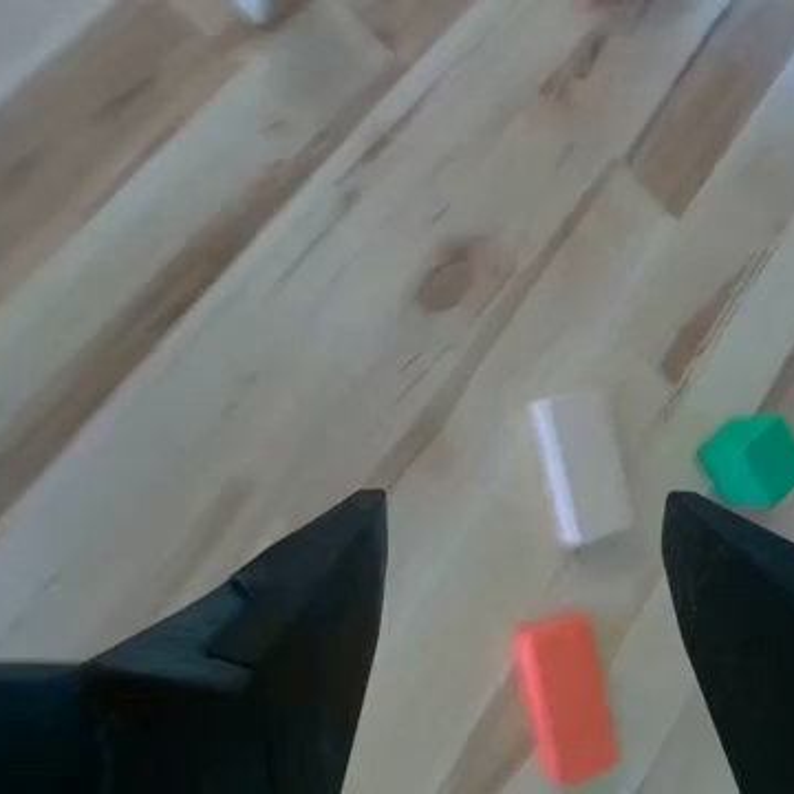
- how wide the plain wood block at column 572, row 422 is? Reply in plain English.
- The plain wood block at column 572, row 422 is approximately 33 millimetres in width.
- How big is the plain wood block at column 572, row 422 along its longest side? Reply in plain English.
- The span of the plain wood block at column 572, row 422 along its longest direction is 60 millimetres.
